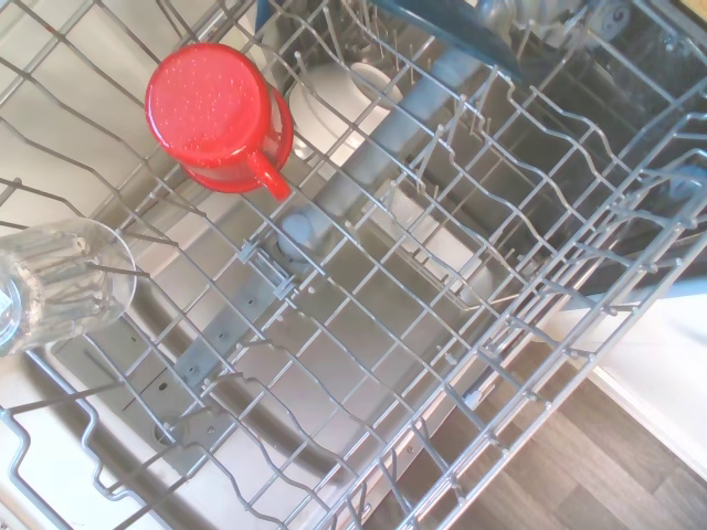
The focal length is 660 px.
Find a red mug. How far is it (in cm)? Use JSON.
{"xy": [217, 116], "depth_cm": 42.0}
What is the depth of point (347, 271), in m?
0.80
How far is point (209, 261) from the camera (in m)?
0.81
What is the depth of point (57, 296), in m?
0.41
